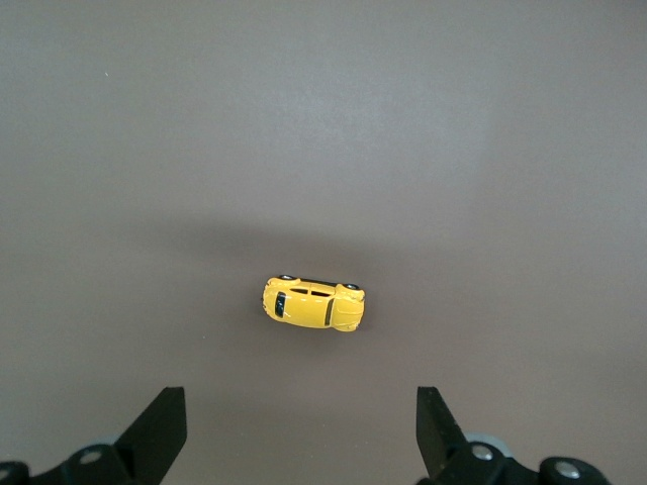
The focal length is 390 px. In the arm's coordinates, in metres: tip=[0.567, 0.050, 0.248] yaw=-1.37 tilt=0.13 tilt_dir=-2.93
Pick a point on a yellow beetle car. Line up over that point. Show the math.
Yellow beetle car: at (301, 302)
Where the gripper would land: (316, 254)
Error right in the picture ≈ -0.014 m
Error up in the picture ≈ -0.039 m
Picture right, in the arm's axes = (cos(yaw), sin(yaw)) = (cos(-1.37), sin(-1.37)) = (0.199, -0.980)
Picture up, in the arm's axes = (-sin(yaw), cos(yaw)) = (0.980, 0.199)
Move = error right · picture right + error up · picture up = -0.014 · (0.199, -0.980) + (-0.039) · (0.980, 0.199) = (-0.041, 0.006) m
Goal = tip + move = (0.567, 0.050) + (-0.041, 0.006) = (0.526, 0.056) m
Distance to move = √((-0.041)² + 0.006²) = 0.041 m
Lined up to begin with (within 0.02 m)? 0.041 ≥ 0.02, so no
